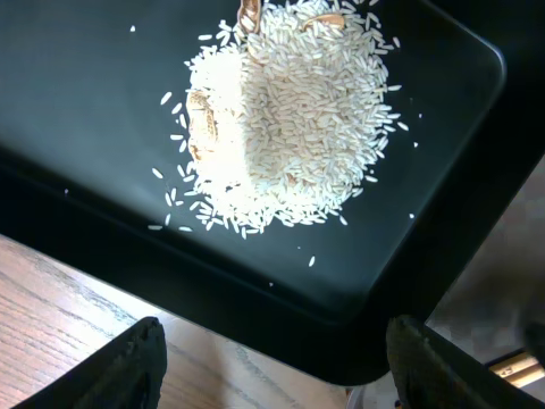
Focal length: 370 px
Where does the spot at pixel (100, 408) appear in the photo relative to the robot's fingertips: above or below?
below
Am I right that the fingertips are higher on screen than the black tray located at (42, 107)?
no
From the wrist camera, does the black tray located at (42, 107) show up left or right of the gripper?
left
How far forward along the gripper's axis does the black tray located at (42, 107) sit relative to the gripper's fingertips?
around 10.6 centimetres
